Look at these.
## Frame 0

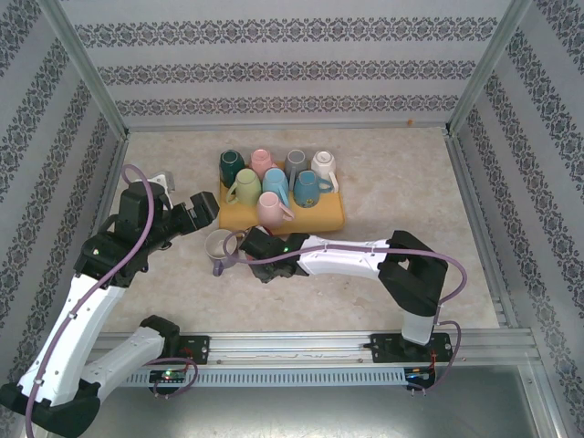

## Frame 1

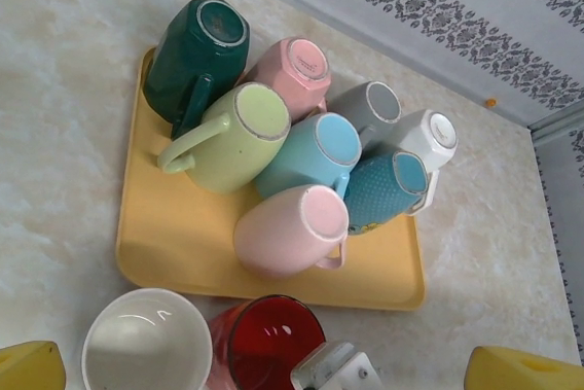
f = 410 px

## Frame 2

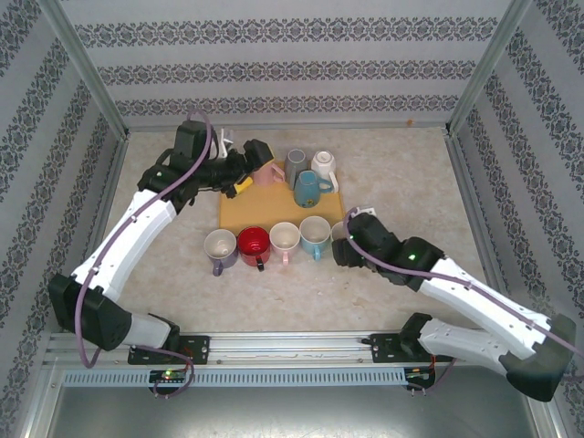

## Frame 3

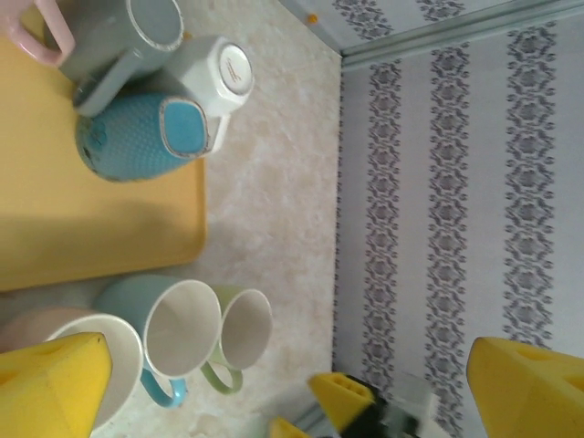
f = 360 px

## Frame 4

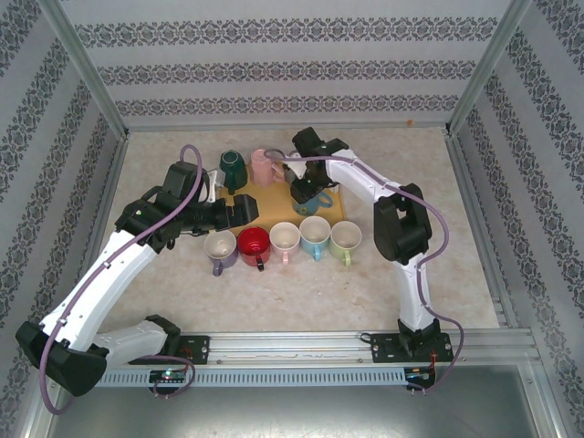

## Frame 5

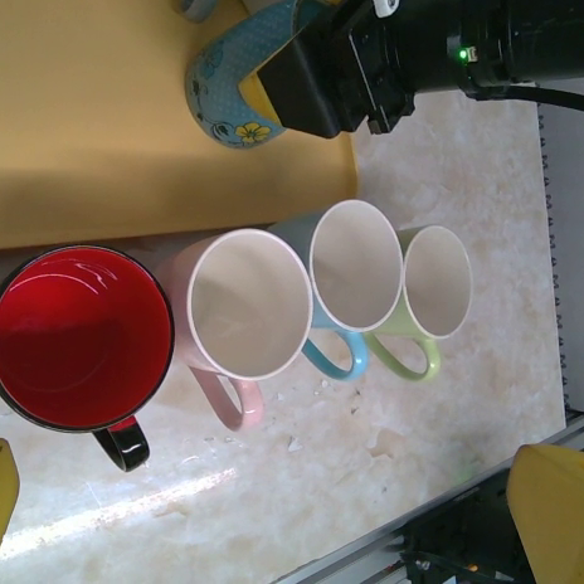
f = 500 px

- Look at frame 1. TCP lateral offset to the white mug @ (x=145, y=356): 3.9 in left
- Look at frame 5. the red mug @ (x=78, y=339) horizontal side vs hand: left
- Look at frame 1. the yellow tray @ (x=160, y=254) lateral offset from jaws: 3.8 in left
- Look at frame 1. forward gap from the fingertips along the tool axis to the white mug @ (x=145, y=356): 7.3 in
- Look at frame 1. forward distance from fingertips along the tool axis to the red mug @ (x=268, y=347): 7.3 in
